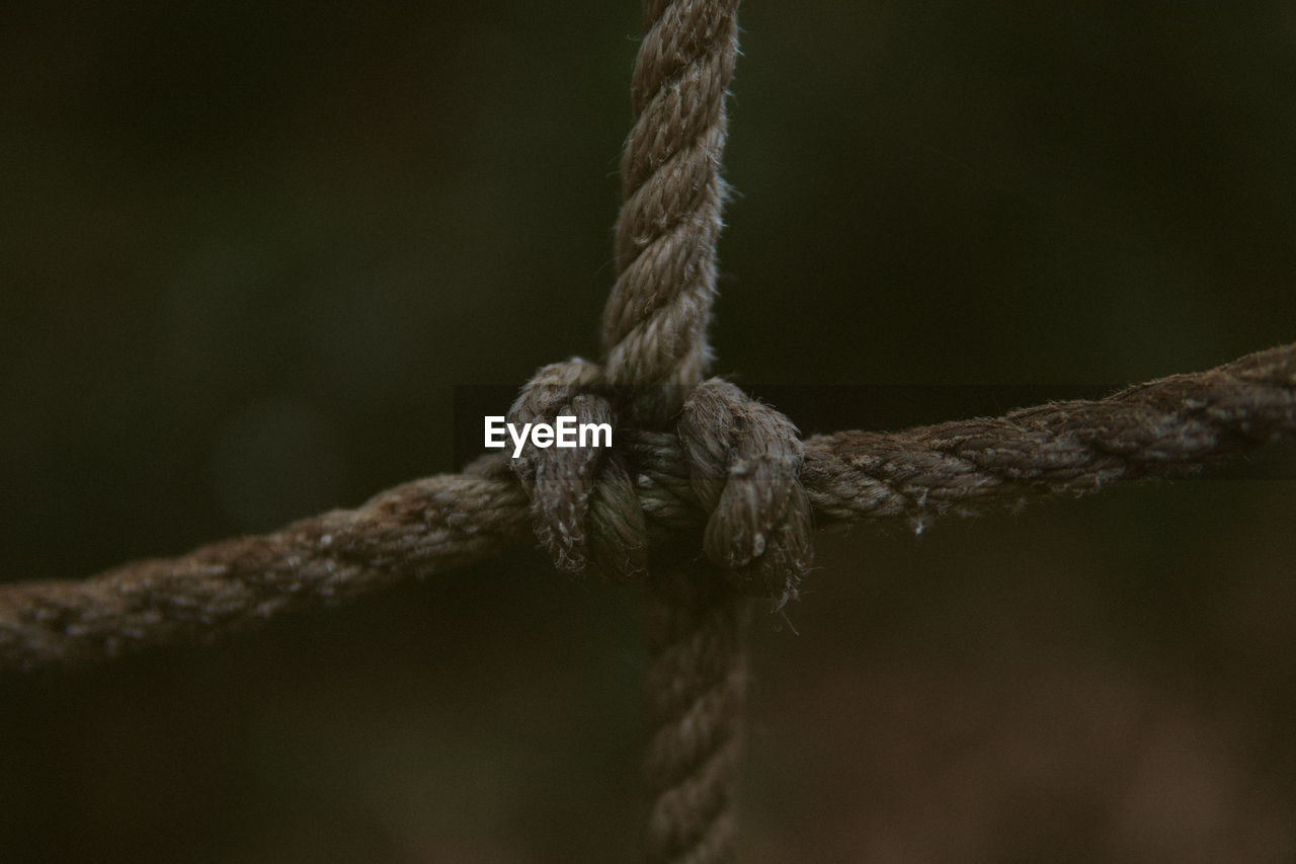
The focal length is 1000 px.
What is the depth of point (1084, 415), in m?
0.142
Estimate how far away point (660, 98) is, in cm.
14.4
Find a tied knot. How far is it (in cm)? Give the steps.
Pixel: (705, 452)
Endpoints: (508, 418), (809, 519)
Apparent span = √((809 − 508)² + (519 − 418)²) = 317 px
True span ≈ 4.5 cm
Distance from the camera = focal length × true span ÷ apparent span = 1000 × 4.5 ÷ 317 = 14.2 cm
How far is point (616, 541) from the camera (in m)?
0.143
